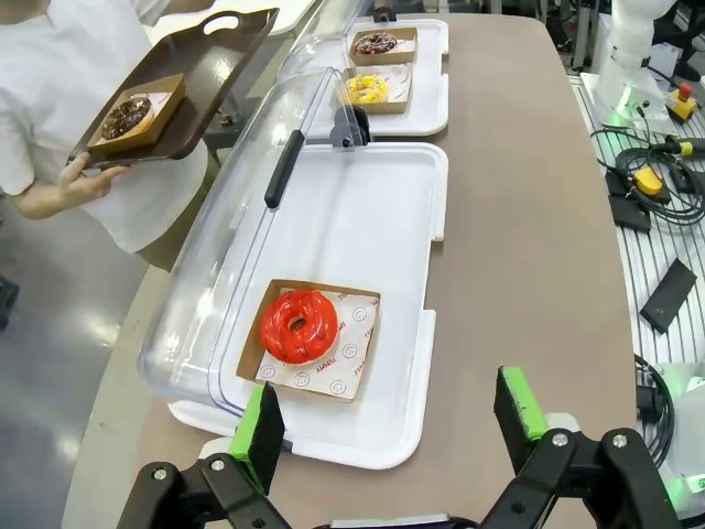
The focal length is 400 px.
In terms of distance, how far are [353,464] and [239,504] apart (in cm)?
31.8

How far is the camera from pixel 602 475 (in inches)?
3.25

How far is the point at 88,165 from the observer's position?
1.684 ft

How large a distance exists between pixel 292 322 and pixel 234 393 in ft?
0.36

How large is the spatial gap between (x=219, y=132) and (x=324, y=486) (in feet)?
5.23

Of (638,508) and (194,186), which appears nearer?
(638,508)

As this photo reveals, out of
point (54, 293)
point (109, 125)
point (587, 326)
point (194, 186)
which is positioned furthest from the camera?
point (54, 293)

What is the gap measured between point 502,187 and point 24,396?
92.16 inches

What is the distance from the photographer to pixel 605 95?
30.59 inches

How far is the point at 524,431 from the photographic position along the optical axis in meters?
0.10

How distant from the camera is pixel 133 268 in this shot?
73.13 inches

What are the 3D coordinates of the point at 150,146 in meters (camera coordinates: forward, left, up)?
(0.502, 0.285, 0.175)

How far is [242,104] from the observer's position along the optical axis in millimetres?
1658

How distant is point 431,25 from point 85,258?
7.061ft

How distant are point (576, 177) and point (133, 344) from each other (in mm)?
1749

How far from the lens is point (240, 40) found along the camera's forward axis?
0.58 m

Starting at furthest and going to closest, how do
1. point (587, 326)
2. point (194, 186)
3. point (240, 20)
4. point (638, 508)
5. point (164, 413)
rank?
point (194, 186) → point (240, 20) → point (164, 413) → point (587, 326) → point (638, 508)

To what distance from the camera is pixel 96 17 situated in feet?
1.66

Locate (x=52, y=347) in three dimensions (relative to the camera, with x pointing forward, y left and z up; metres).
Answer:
(1.675, 1.581, -0.414)

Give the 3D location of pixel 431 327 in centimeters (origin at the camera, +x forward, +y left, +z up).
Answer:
(43.2, -8.9, -6.4)

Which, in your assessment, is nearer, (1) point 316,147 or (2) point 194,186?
(1) point 316,147

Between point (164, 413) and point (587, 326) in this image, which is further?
point (164, 413)

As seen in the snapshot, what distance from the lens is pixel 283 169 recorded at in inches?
13.80
